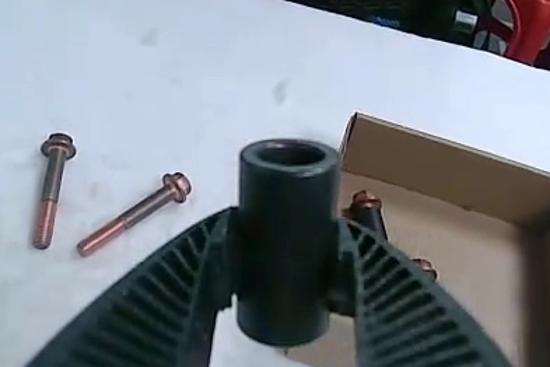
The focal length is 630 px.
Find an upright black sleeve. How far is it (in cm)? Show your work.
Location: (287, 198)
Edge pixels: (287, 348), (289, 139)
Span in the image = √((289 - 287)² + (348 - 139)²) = 209 px
True span ≈ 4.4 cm
Depth = focal length × true span / span in the image = 630 × 4.4 / 209 = 13.3 cm
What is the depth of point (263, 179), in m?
0.12
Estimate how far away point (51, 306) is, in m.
0.33
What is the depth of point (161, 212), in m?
0.38
